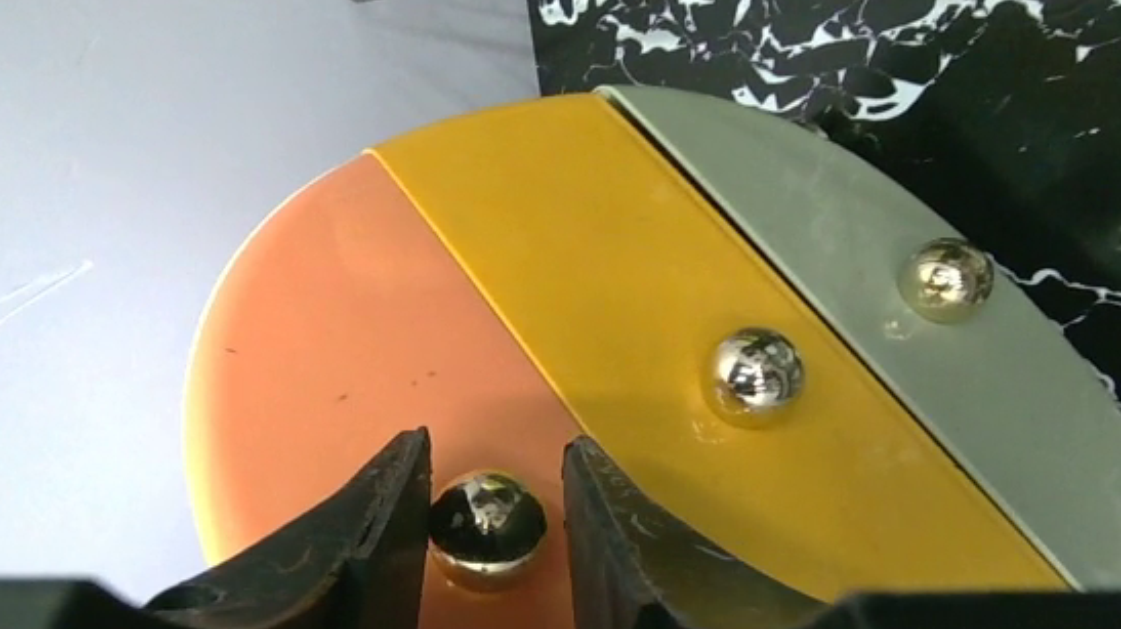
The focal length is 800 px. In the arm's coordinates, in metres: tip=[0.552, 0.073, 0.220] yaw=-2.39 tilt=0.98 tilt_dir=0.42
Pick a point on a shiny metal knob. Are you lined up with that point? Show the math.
Shiny metal knob: at (945, 281)
Spot straight below the gripper: (498, 459)
Error right in the picture ≈ 0.021 m
Error up in the picture ≈ 0.016 m
Picture right, in the arm's axes = (cos(yaw), sin(yaw)) = (cos(-2.39), sin(-2.39)) = (-0.731, -0.683)
Picture up, in the arm's axes = (-sin(yaw), cos(yaw)) = (0.683, -0.731)
Move = error right * picture right + error up * picture up = 0.021 * (-0.731, -0.683) + 0.016 * (0.683, -0.731) = (-0.004, -0.026) m
Goal = tip + move = (0.552, 0.073) + (-0.004, -0.026) = (0.548, 0.047) m
Distance to move = sqrt((-0.004)^2 + (-0.026)^2) = 0.026 m
Lined up (within 0.02 m)? 0.026 >= 0.02, so no
